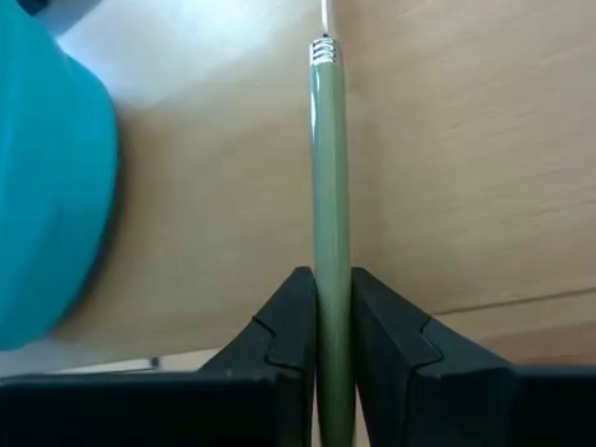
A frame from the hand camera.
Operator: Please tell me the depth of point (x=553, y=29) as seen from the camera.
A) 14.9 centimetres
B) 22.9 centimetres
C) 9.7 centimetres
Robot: C) 9.7 centimetres
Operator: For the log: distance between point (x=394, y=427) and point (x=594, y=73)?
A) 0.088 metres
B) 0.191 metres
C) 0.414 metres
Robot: A) 0.088 metres
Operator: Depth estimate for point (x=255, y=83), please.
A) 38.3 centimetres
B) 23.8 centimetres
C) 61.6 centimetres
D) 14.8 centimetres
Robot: D) 14.8 centimetres
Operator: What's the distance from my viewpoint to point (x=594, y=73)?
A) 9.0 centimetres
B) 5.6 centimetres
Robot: A) 9.0 centimetres
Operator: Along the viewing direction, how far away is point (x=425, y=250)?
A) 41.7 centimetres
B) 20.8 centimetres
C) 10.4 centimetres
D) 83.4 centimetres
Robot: C) 10.4 centimetres
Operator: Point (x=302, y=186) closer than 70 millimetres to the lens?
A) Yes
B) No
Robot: B) No
